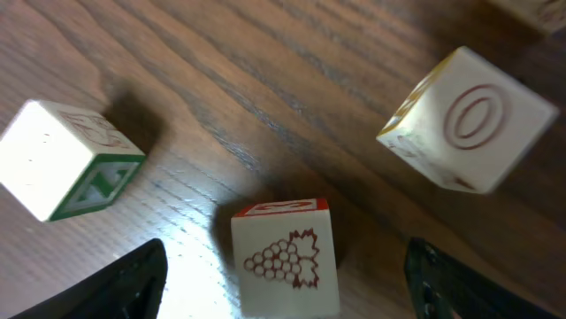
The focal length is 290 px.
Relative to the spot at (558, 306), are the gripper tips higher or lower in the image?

higher

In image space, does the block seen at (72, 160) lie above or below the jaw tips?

above

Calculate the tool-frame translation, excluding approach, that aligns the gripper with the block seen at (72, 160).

left 0.07 m, up 0.03 m

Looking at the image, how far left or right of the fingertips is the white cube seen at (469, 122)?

right 0.05 m

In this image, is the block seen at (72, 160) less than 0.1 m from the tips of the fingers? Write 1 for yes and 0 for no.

1

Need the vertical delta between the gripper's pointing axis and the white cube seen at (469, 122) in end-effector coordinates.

up 0.05 m

